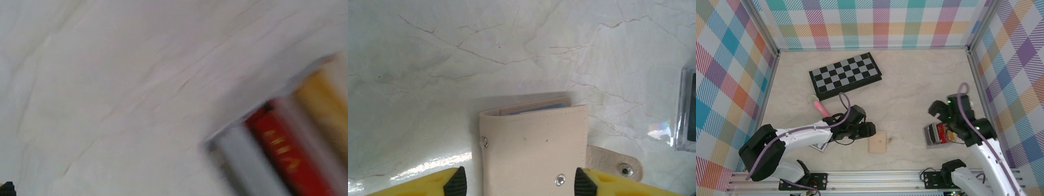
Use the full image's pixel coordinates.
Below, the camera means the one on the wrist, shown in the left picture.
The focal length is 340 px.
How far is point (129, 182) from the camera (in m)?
0.297
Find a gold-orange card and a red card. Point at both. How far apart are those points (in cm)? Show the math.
Gold-orange card: at (342, 127), depth ≈ 20.0 cm
Red card: at (296, 177), depth ≈ 20.2 cm
Offset across the image ≈ 4.0 cm
Depth offset = 20.2 - 20.0 = 0.2 cm
Straight-line distance = √(offset across the image² + depth offset²) = √(4.0² + 0.2²) = 4.0 cm
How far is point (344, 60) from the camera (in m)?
0.248
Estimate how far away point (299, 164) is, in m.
0.201
